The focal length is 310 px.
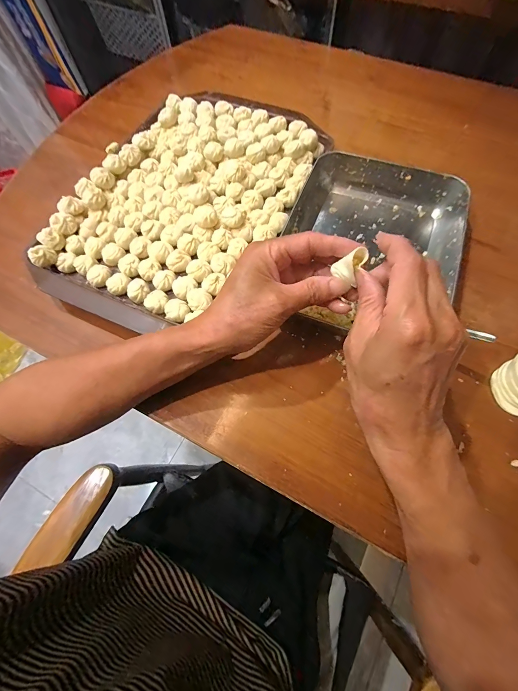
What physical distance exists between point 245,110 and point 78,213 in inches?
11.72

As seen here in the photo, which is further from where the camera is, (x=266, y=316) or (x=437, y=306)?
(x=266, y=316)

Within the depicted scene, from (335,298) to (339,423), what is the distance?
131mm

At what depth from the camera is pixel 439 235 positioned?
395mm

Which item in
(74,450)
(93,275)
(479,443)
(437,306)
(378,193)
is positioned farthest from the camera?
(74,450)

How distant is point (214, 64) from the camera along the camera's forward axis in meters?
0.592

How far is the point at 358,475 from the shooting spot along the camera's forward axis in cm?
29.6

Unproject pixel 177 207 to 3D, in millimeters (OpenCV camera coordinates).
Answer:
(-110, -187, 413)

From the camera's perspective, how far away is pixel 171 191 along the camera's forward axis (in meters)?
0.423

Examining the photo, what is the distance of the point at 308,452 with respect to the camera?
1.001ft

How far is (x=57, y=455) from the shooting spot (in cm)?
106.0

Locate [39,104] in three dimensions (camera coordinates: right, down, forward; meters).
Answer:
(-0.819, -0.900, 1.143)

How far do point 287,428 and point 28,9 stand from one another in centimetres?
151.8

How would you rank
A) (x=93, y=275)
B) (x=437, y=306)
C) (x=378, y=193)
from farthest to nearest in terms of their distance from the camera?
(x=378, y=193) → (x=93, y=275) → (x=437, y=306)

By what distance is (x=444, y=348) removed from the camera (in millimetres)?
190

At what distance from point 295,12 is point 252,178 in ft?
2.224

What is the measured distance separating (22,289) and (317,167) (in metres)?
0.424

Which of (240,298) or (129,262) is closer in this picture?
(240,298)

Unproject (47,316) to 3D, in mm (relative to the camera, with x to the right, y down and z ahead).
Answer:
(-268, -36, 388)

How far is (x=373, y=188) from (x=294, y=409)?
327 mm

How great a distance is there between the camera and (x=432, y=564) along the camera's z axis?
21.8 cm

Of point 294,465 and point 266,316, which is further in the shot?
point 294,465

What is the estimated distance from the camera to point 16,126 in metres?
1.146
